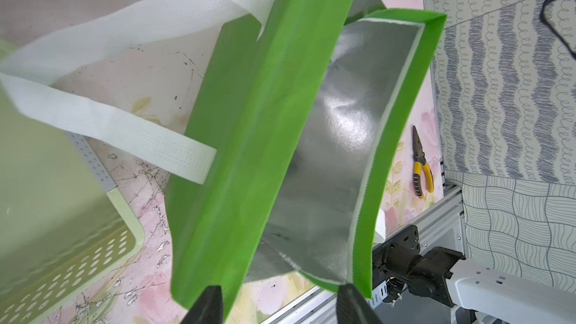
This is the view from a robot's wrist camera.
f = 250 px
The gripper's remaining advance to be level with the pale green basket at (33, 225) is 15.7cm.
Relative to the jaws, the side-to-side position of the bag at (268, 74) is 0.6cm left.
Relative to the end effector, the pale green basket falls on the left.
In the tool frame, the bag at (268, 74)'s up/down displacement from the approach line is 6.5cm up.
Along where the gripper points, the separation between its tips and the bag at (268, 74) is 6.9cm.
